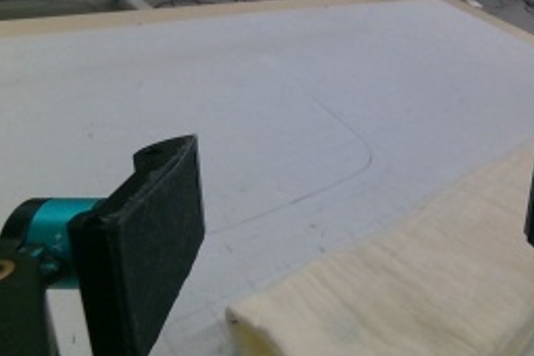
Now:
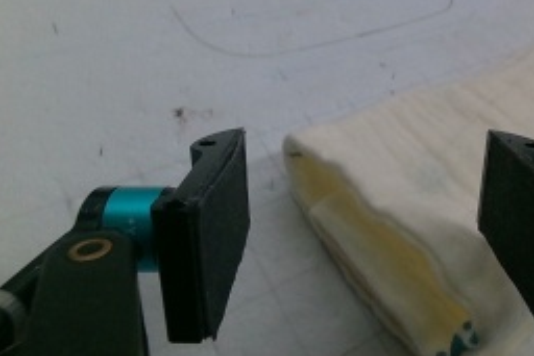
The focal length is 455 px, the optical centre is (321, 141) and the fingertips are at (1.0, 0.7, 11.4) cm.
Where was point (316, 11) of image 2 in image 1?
[255, 185]
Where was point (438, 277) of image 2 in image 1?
out of view
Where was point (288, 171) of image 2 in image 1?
[233, 336]
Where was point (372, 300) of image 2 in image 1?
out of view
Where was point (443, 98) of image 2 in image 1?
[355, 255]
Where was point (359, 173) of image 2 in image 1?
[282, 334]
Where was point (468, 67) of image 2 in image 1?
[386, 217]
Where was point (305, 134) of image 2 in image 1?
[240, 305]
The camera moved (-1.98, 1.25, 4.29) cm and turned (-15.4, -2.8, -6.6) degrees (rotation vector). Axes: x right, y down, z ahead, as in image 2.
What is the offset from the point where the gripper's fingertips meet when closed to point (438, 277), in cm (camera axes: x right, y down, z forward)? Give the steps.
In image 1: out of view, so can't triangulate
Depth ≈ 8.7 cm
Right of the camera = (x - centre x) × depth / focal length = (438 - 321) × 8.7 / 455 = 2.2 cm
Down from the camera = (y - centre y) × depth / focal length = (277 - 141) × 8.7 / 455 = 2.6 cm
Offset = (right, down, depth) - fingertips = (2.2, 2.6, 8.7) - (1.0, 0.7, 11.4) = (1.2, 1.9, -2.7) cm
Would the fingertips close on that exact spot? maybe
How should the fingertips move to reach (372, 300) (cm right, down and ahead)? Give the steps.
In image 1: out of view, so can't triangulate
Depth ≈ 12.4 cm
Right of the camera = (x - centre x) × depth / focal length = (372 - 321) × 12.4 / 455 = 1.4 cm
Down from the camera = (y - centre y) × depth / focal length = (300 - 141) × 12.4 / 455 = 4.3 cm
Offset = (right, down, depth) - fingertips = (1.4, 4.3, 12.4) - (1.0, 0.7, 11.4) = (0.4, 3.6, 1.0) cm
Would the fingertips close on that exact spot? no
